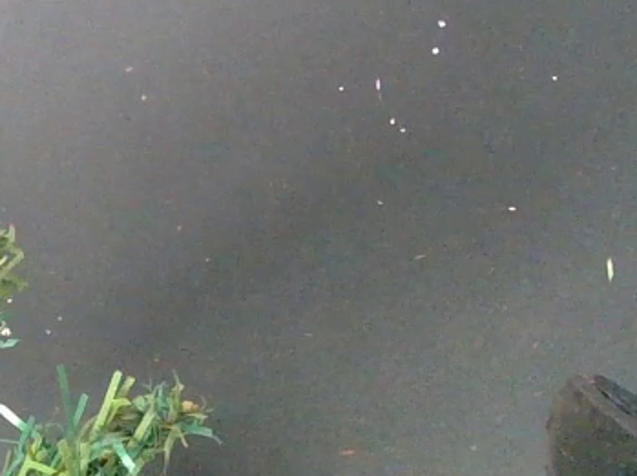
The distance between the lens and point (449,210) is 31.9 cm.
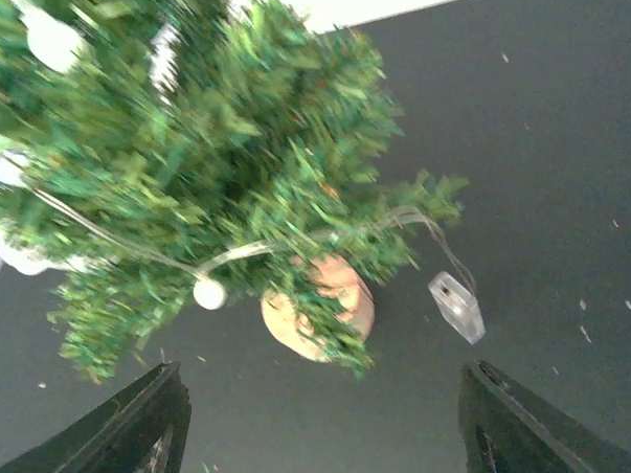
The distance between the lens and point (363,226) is 19.8 cm.
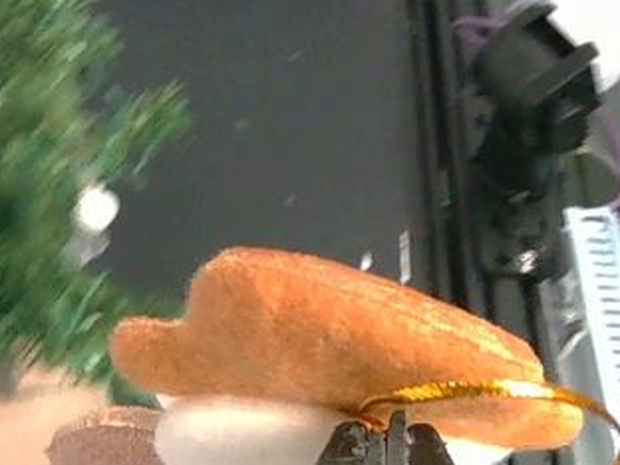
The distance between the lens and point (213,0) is 74.3 cm.
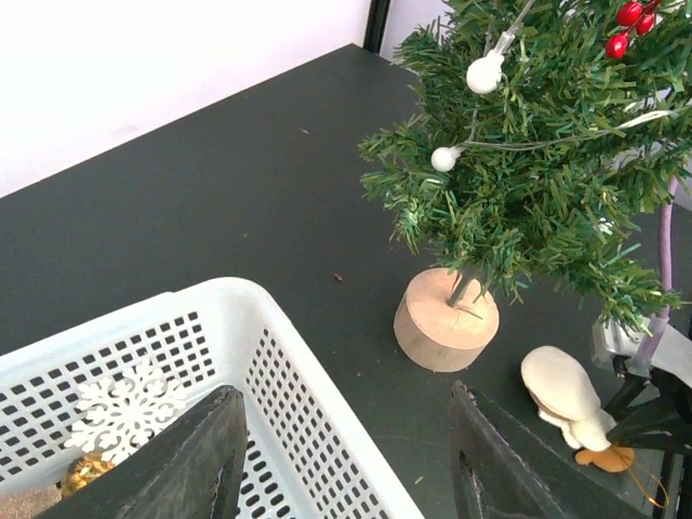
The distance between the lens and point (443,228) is 23.9 cm.
